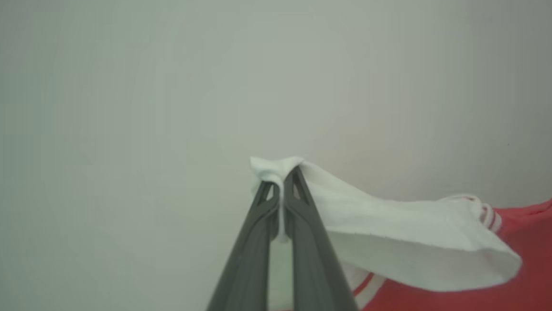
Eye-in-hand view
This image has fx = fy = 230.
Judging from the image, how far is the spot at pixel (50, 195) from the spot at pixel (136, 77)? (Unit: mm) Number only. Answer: 197
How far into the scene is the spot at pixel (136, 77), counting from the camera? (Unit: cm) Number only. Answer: 30.5
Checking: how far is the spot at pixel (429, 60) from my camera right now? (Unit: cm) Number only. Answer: 36.6
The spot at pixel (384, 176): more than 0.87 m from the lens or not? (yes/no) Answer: no
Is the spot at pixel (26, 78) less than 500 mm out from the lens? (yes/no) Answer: yes
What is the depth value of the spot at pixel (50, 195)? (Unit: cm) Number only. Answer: 29.7
